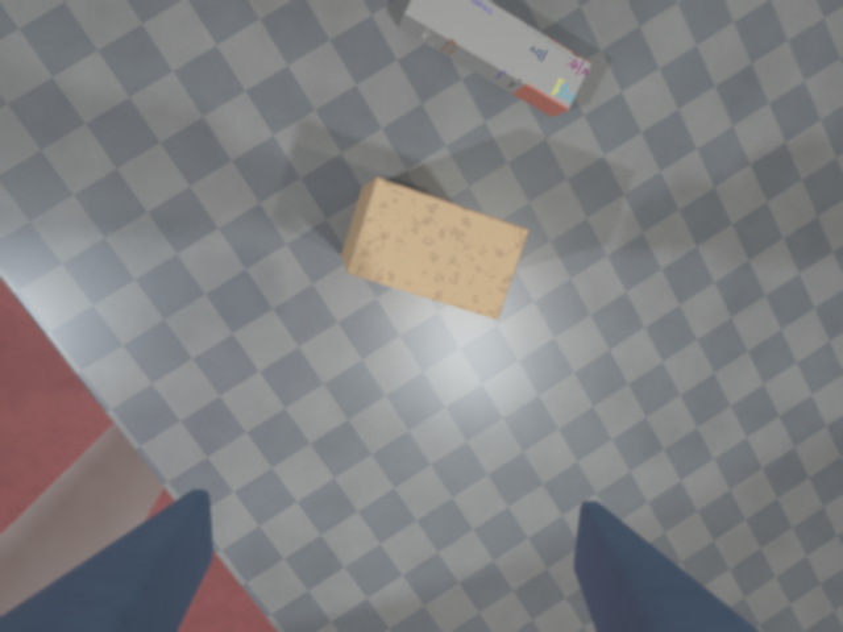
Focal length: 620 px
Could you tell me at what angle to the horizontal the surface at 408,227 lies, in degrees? 0
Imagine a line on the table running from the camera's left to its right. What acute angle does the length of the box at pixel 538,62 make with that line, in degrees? 27
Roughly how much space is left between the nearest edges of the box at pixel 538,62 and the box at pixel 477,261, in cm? 6.9
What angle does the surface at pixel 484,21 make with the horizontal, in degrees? 0
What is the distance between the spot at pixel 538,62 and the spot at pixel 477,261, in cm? 12.6
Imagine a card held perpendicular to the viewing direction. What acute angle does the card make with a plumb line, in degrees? 77
